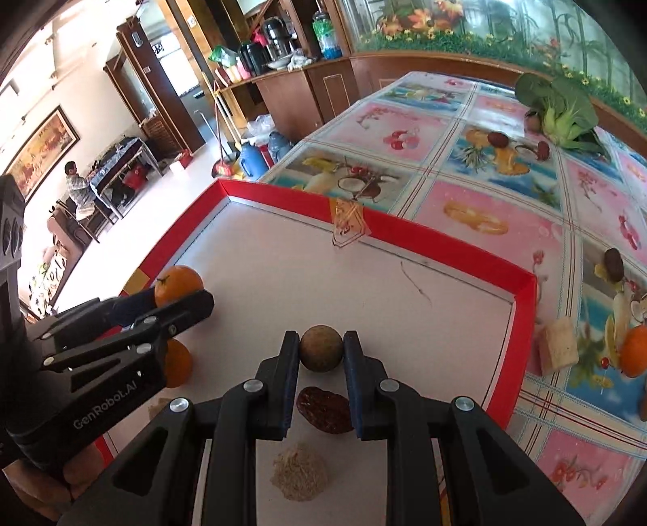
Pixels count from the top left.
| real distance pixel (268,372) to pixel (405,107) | 15 inches |
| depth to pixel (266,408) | 3 inches |
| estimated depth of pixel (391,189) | 8 inches |
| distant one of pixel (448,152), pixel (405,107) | pixel (405,107) |
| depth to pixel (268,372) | 3 inches |
